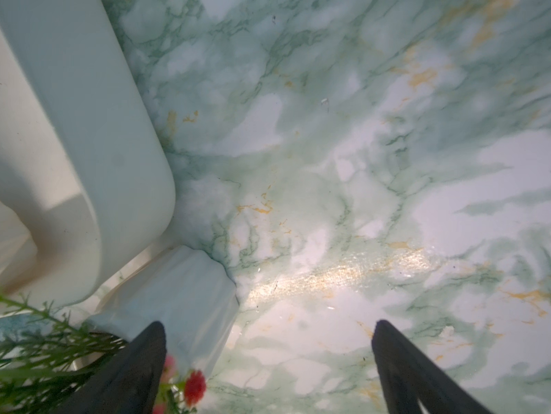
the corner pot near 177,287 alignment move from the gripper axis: 6 centimeters to the left; 3 centimeters down
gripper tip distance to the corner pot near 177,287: 8 centimeters
